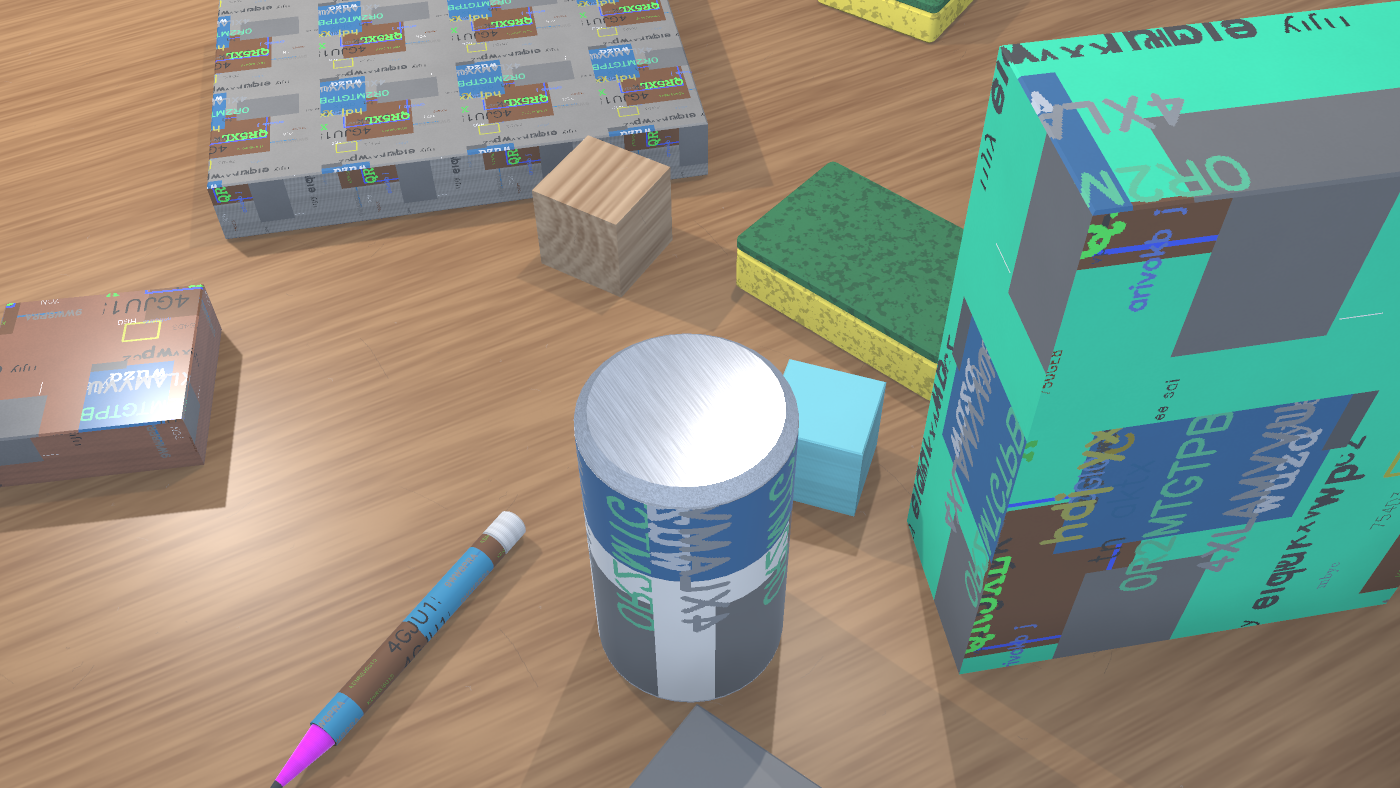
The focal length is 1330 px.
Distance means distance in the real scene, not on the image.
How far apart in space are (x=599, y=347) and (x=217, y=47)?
262 mm

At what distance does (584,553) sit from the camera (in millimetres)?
500

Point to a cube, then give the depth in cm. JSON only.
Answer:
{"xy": [603, 215], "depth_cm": 55.9}

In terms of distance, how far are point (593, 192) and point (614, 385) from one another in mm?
195

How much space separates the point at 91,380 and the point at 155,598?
0.094 meters

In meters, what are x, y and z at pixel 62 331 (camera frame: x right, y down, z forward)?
(-0.257, -0.025, 0.536)

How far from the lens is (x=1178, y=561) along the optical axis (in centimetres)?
43.2

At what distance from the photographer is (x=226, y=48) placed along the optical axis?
0.656 meters

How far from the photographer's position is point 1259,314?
1.121 ft

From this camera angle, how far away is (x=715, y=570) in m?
0.395

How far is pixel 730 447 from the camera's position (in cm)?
37.7

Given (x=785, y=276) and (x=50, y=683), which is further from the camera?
(x=785, y=276)

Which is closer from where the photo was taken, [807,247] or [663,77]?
[807,247]

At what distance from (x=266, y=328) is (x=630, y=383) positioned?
0.818 ft

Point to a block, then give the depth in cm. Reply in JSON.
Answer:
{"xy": [834, 434], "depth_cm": 48.6}

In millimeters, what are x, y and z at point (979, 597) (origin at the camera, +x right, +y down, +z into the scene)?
(90, 66, 429)

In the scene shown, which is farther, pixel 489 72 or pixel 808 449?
pixel 489 72

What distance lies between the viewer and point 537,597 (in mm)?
488

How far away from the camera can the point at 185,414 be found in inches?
20.07
